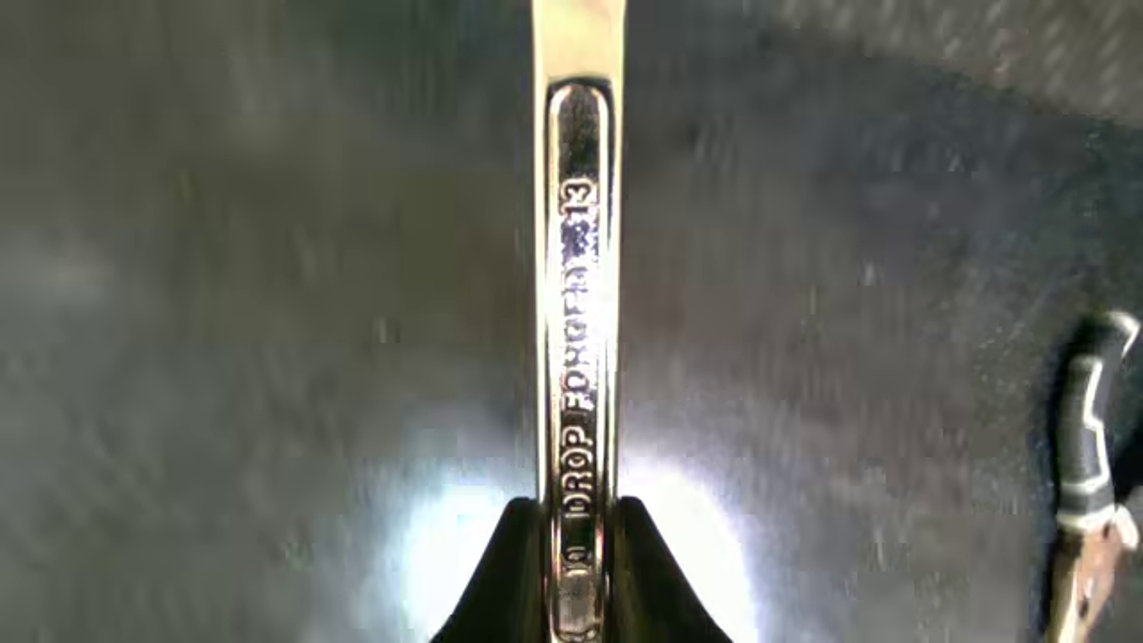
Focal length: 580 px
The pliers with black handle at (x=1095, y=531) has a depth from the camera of 0.265 m.
